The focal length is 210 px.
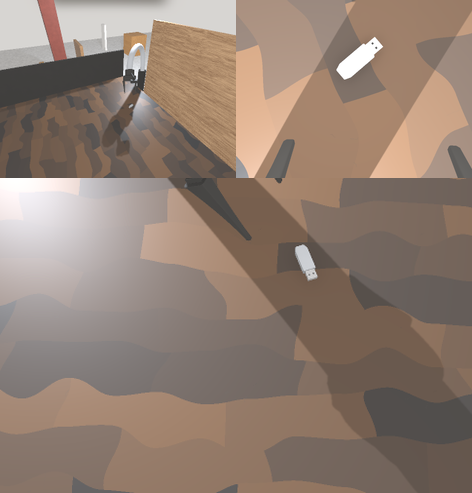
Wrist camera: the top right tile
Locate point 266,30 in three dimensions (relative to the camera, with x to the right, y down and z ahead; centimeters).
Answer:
(-8.1, -5.5, 19.7)

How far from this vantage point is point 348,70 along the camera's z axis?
0.632ft

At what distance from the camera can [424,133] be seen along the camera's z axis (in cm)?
20.4

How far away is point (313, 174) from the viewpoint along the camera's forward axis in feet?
0.657

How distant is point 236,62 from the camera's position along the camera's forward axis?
19.6 centimetres

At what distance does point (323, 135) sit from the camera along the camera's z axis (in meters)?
0.200

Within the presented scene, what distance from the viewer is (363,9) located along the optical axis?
0.658 ft

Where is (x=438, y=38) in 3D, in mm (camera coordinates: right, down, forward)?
(82, -49, 204)

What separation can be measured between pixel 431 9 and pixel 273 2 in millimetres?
151

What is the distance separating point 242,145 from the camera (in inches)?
7.77

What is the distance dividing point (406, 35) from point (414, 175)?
133mm

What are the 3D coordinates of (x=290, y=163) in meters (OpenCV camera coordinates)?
(-0.058, 0.069, 0.199)

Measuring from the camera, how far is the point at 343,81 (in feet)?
0.658

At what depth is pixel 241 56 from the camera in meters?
0.197
